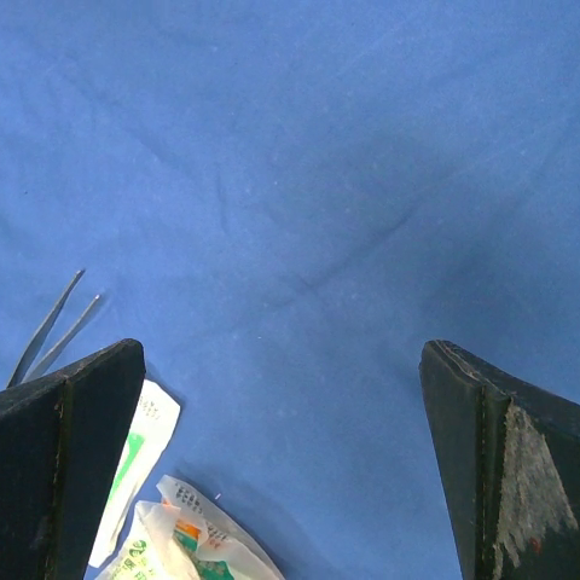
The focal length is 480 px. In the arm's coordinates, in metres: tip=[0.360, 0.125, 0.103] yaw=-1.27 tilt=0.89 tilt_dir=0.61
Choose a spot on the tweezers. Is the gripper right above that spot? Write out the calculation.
Tweezers: pixel (38, 337)
Going straight down, the gripper lands at: (343, 323)
Gap right in the image ≈ -0.190 m
Gap up in the image ≈ -0.016 m
Image right, in the arm's axes = (cos(yaw), sin(yaw)) = (cos(-1.27), sin(-1.27)) = (0.296, -0.955)
Image up, in the arm's axes = (-sin(yaw), cos(yaw)) = (0.955, 0.296)
Move = gap right · image right + gap up · image up = -0.190 · (0.296, -0.955) + (-0.016) · (0.955, 0.296) = (-0.072, 0.177) m
New position = tip + move = (0.360, 0.125) + (-0.072, 0.177) = (0.288, 0.302) m
Length of the move = √((-0.072)² + 0.177²) = 0.191 m
Lined up (within 0.02 m)? 0.191 ≥ 0.02, so no
